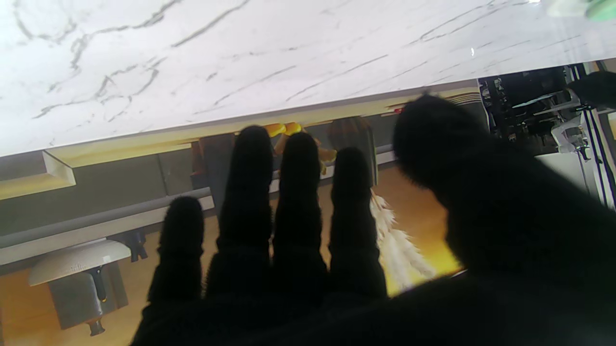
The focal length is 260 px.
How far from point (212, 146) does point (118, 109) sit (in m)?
0.324

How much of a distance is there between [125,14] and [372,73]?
238 mm

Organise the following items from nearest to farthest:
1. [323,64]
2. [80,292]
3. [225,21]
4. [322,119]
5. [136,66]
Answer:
[225,21], [136,66], [323,64], [80,292], [322,119]

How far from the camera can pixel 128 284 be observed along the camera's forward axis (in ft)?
1.574

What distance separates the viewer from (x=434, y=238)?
749 millimetres

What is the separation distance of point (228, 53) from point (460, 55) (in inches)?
10.24

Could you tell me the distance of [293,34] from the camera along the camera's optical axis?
0.611 feet

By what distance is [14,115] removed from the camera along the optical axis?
0.681 feet

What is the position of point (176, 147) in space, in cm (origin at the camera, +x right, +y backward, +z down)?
(-25.1, -53.9, -5.4)

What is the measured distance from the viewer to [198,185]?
0.550 metres

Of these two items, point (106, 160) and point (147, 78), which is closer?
point (147, 78)

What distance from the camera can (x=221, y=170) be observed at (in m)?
0.568

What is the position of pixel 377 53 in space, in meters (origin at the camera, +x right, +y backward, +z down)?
(0.073, -0.246, -0.113)

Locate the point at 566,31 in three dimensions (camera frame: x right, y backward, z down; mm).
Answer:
(295, -282, -156)

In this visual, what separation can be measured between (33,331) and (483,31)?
2.467 feet

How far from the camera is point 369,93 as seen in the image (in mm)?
366

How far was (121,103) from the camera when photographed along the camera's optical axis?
23.1 cm

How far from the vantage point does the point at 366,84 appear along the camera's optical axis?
32.7cm

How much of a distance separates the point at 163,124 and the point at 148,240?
0.300 metres

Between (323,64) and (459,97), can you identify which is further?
(459,97)

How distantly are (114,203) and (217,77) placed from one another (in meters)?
0.407

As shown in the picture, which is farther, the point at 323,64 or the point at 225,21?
the point at 323,64

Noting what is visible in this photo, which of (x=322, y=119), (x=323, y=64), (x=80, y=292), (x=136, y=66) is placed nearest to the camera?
(x=136, y=66)
